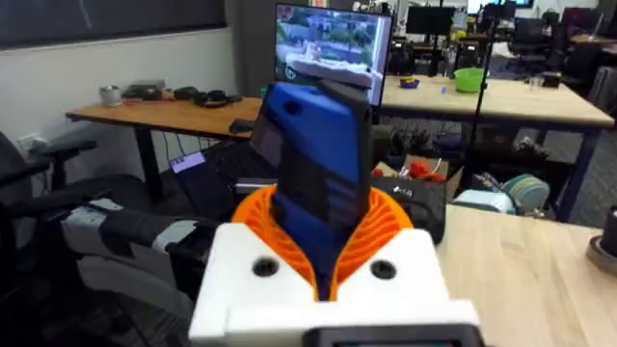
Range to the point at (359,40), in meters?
About 1.43m.

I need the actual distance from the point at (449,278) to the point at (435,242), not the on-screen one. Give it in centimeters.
Close to 9cm.

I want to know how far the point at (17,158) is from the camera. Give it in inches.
63in.

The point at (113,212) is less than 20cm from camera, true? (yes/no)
No.

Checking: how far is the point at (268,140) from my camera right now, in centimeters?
Somewhere near 105cm.

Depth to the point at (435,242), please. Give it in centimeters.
Maybe 70cm.

